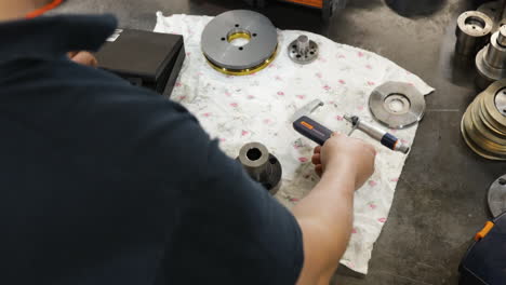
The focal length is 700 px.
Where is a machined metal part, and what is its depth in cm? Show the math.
Pixel: (236, 50)
Edge pixels: (201, 44), (277, 39)
Span in pixels = √((277 - 201)² + (44 - 39)²) = 76 px
True span ≈ 19.0 cm
Depth = focal length · true span / span in pixels = 700 · 19.0 / 76 = 175.0 cm
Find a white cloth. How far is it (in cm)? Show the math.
Pixel: (280, 100)
Edge pixels: (157, 23), (397, 180)
Span in pixels = √((397 - 157)² + (180 - 23)²) = 287 px
True span ≈ 69.2 cm
Depth = focal length · true span / span in pixels = 700 · 69.2 / 287 = 168.8 cm
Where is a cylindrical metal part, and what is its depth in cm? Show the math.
Pixel: (261, 165)
Edge pixels: (244, 145), (278, 189)
Span in pixels = √((278 - 244)² + (189 - 145)²) = 56 px
True span ≈ 12.0 cm
Depth = focal length · true span / span in pixels = 700 · 12.0 / 56 = 150.0 cm
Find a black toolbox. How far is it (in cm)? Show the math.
Pixel: (144, 58)
Edge pixels: (100, 50), (181, 65)
Span in pixels = √((181 - 100)² + (65 - 50)²) = 82 px
True span ≈ 19.6 cm
Depth = focal length · true span / span in pixels = 700 · 19.6 / 82 = 167.3 cm
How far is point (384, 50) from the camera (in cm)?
174.6
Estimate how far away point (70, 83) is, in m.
0.990
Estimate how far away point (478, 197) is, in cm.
152.9
